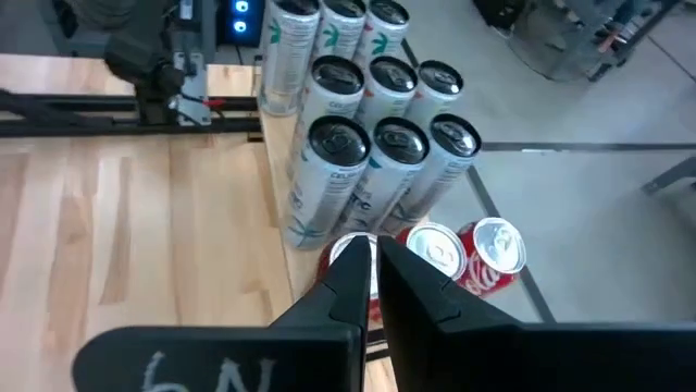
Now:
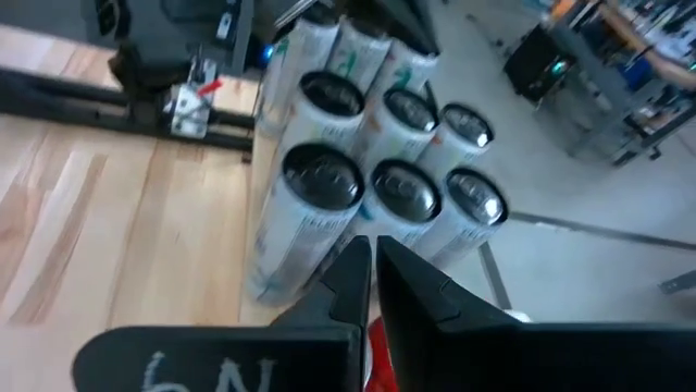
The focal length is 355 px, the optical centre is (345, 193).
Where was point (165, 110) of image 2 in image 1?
[171, 107]
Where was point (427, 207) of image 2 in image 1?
[419, 150]
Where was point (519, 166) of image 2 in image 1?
[499, 97]
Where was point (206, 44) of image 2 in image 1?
[172, 27]
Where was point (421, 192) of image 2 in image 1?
[412, 139]
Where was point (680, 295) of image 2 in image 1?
[660, 194]
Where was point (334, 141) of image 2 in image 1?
[340, 111]
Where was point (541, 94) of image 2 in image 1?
[512, 20]
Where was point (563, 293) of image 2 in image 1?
[554, 210]
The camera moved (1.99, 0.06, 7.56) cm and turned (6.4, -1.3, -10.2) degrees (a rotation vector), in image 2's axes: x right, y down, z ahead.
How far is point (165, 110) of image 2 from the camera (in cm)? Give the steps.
Same point in image 1: (171, 107)
Lens distortion: small
Without the rotation = (171, 107) rotated by (-6.4, 1.3, 10.2) degrees = (199, 121)
Shift in x = 199 − 165 = 34 px
Pixels from centre = 199 − 345 = -146 px
Depth = (focal length × move right − pixels from centre × move ahead) / shift = (355 × 1.99 − (-146) × 7.56) / 34 = (706.45 − (-1103.76)) / 34 = 1810.21 / 34 = 53.2 cm
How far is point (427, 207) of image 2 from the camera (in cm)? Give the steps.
Same point in image 1: (419, 150)
Lens distortion: small
Without the rotation = (419, 150) rotated by (-6.4, 1.3, 10.2) degrees = (430, 204)
Shift in x = 430 − 427 = 3 px, too small to triangulate
Depth ≈ 23.4 cm
